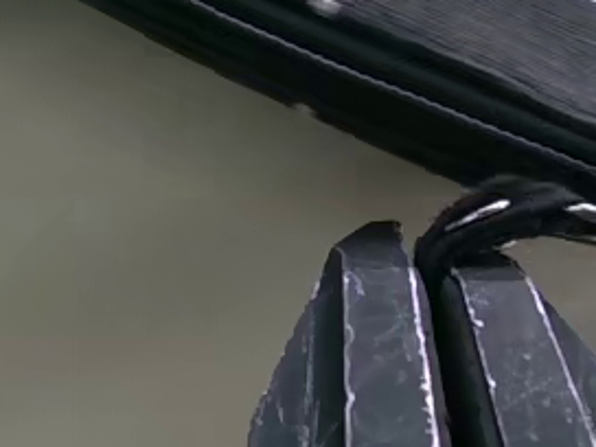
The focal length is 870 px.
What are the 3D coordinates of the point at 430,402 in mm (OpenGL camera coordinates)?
(10, -13, -64)

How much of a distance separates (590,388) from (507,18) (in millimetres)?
66

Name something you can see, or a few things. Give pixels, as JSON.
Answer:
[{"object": "black zipper pull cord", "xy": [485, 211]}]

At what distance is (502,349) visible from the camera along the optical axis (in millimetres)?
68

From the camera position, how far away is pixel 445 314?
7.5 cm

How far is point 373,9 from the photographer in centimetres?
11.5

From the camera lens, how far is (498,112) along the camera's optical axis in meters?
0.103

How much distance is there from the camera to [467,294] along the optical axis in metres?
0.075

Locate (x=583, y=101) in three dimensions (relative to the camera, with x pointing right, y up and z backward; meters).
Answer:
(0.035, 0.015, -0.104)

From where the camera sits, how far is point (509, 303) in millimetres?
75

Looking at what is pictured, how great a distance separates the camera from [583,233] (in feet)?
0.313

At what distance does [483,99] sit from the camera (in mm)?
104
